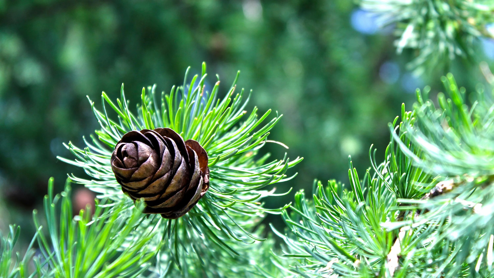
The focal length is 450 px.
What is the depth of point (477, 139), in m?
0.097
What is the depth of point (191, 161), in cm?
12.5
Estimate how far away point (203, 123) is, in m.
0.137
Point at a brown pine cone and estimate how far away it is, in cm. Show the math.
Pixel: (161, 171)
Edge pixels: (116, 146), (204, 193)
Size in pixels = sqrt((204 - 116)^2 + (193 - 146)^2) = 100 px
Physical size: about 2.7 cm
Distance = focal length * physical size / size in pixels = 450 * 2.7 / 100 = 12.2 cm
